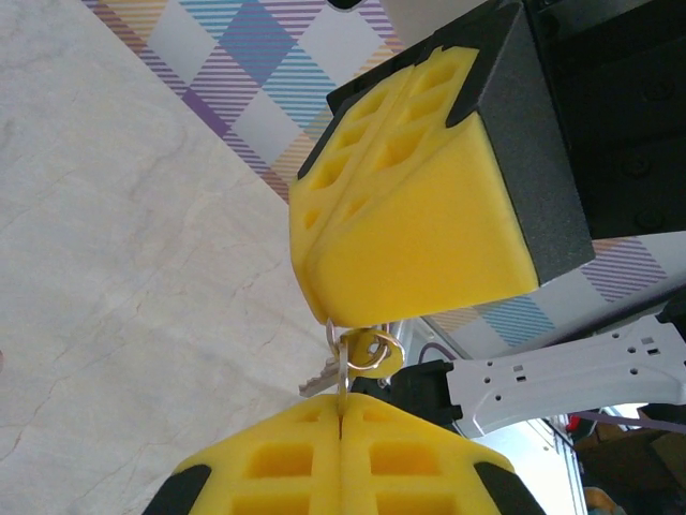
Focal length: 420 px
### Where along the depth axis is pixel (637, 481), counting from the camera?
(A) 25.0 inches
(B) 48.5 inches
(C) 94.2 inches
(C) 94.2 inches

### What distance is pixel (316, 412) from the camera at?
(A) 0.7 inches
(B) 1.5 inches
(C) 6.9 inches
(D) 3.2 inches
(D) 3.2 inches

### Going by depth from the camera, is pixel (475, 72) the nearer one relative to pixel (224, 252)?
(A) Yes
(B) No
(A) Yes

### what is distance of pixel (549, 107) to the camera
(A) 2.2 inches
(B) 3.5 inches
(B) 3.5 inches

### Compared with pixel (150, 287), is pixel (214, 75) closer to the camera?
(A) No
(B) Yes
(A) No

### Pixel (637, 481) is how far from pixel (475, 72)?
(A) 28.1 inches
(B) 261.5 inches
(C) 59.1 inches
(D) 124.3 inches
(D) 124.3 inches

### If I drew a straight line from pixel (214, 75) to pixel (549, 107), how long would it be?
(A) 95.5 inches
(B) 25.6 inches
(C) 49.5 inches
(B) 25.6 inches

